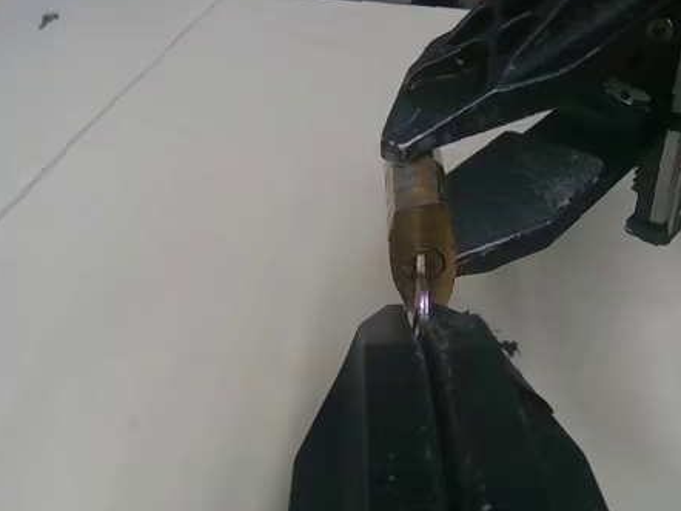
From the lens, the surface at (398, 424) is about 0.065 m away.
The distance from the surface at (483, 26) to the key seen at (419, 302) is 0.062 m.
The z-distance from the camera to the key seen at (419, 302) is 0.089 m.
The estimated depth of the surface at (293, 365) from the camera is 0.237 m.
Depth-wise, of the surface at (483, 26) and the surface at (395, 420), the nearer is the surface at (395, 420).
